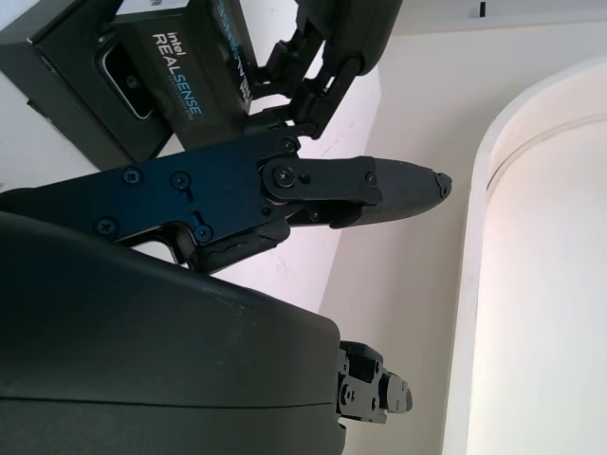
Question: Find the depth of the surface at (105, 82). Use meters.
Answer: 0.206 meters

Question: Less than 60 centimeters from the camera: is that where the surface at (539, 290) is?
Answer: no

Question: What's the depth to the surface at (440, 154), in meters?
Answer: 0.997 meters

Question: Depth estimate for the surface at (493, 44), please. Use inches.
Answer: 44.1 inches

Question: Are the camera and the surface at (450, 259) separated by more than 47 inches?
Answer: no

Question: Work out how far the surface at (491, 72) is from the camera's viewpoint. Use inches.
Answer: 42.3 inches

